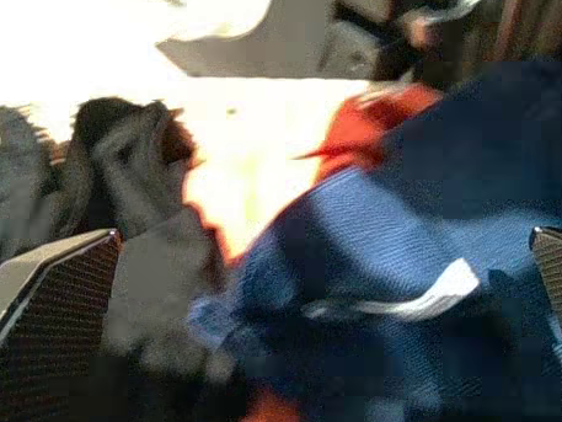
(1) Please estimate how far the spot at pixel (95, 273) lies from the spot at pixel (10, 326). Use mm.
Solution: Approximately 27 millimeters.
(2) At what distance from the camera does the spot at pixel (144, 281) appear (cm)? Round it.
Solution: Its depth is about 22 centimeters.
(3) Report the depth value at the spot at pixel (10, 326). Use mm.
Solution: 67 millimeters or so.
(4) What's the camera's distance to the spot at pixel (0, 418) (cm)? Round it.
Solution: The depth is 6 centimeters.
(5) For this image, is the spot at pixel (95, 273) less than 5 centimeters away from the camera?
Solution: No.
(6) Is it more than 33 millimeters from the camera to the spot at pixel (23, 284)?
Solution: Yes.
